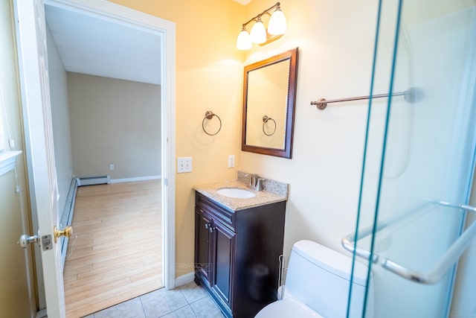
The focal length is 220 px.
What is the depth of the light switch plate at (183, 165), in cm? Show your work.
Edges: (184, 157), (184, 173)
Physical size ≈ 13.4 cm
Size in the image = 173 − 157 = 16 px
Depth = focal length × physical size / size in the image = 220 × 13.4 / 16 = 184.2 cm
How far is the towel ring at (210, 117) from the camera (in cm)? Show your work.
Edges: (211, 110), (211, 136)
Physical size ≈ 22.2 cm
Size in the image = 136 − 110 = 26 px
Depth = focal length × physical size / size in the image = 220 × 22.2 / 26 = 187.8 cm
